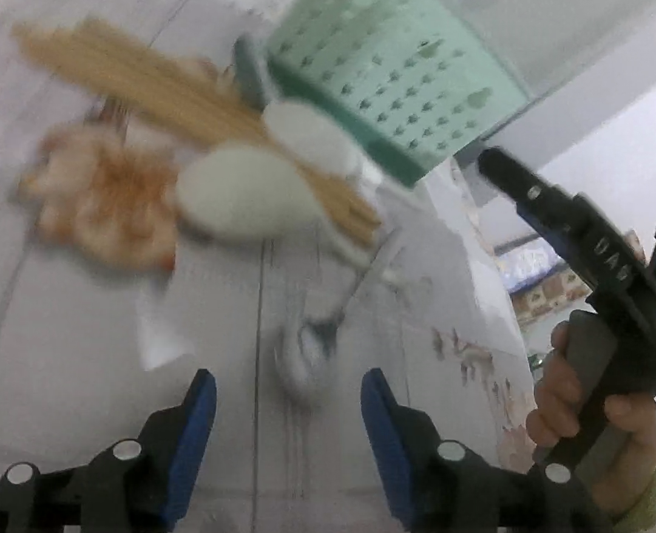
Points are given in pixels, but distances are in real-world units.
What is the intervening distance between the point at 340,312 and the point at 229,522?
0.107 meters

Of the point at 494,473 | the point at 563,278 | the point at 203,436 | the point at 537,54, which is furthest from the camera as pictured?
the point at 563,278

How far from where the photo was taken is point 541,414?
0.183 metres

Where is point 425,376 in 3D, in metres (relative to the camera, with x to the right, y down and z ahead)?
(0.056, 0.061, 0.201)

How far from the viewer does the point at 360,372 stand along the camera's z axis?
0.169 meters

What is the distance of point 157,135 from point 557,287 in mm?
1720

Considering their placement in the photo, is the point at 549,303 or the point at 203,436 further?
the point at 549,303

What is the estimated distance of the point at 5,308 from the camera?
7.8 centimetres

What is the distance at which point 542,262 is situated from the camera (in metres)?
1.456

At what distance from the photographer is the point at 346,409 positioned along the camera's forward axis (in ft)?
0.500

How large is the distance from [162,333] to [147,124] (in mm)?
100

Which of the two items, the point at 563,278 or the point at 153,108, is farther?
the point at 563,278

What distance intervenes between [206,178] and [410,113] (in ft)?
0.528

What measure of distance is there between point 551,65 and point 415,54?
4.169 ft

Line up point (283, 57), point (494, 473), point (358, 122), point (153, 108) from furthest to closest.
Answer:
point (358, 122)
point (283, 57)
point (153, 108)
point (494, 473)

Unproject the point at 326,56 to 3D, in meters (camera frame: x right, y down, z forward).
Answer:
(0.003, -0.133, 0.209)

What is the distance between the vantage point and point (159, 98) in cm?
16.1

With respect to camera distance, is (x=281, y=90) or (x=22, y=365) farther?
(x=281, y=90)

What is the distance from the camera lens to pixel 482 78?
0.214 meters

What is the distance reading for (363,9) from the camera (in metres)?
0.183

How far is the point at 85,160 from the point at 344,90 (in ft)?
0.559

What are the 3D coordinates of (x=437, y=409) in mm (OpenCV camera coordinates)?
(65, 80, 196)

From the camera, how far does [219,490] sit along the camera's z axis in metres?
0.099
